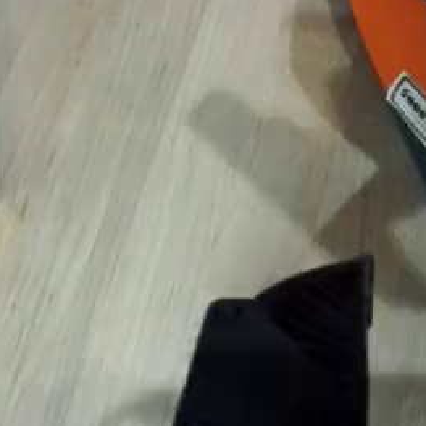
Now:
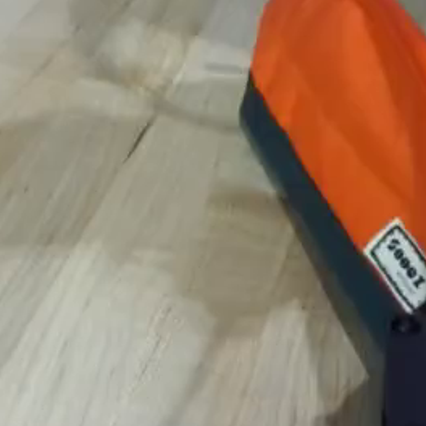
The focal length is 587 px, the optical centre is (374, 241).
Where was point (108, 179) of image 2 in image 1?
[201, 11]
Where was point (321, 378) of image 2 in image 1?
[388, 164]
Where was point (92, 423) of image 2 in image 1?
[220, 201]
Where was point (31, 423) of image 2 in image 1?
[177, 202]
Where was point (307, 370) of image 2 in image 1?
[376, 158]
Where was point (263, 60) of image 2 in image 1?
out of view
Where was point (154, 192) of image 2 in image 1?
[238, 19]
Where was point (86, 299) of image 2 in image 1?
[200, 111]
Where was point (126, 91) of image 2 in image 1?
out of view
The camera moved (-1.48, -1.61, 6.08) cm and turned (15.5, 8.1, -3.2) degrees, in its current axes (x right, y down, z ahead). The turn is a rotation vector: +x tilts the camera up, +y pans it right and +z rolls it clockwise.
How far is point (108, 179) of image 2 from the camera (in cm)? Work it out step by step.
In image 1: (201, 11)
Lens distortion: small
Corrected for the turn = (201, 11) rotated by (-15.5, -8.1, 3.2) degrees = (130, 163)
Disparity in x = 130 − 108 = 22 px
Pixels from centre = 130 − 374 = -244 px
Depth = (focal length × move right − pixels from centre × move ahead) / disparity = (587 × (-1.48) − (-244) × 6.08) / 22 = (-868.76 − (-1483.52)) / 22 = 614.76 / 22 = 27.9 cm
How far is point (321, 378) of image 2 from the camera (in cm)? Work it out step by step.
In image 1: (388, 164)
Lens distortion: small
Corrected for the turn = (388, 164) rotated by (-15.5, -8.1, 3.2) degrees = (304, 323)
Disparity in y = 323 − 378 = -55 px
Pixels from centre = 323 − 241 = 82 px
Depth = (focal length × move down − pixels from centre × move ahead) / disparity = (587 × (-1.61) − 82 × 6.08) / (-55) = (-945.07 − 498.56) / (-55) = -1443.63 / (-55) = 26.2 cm
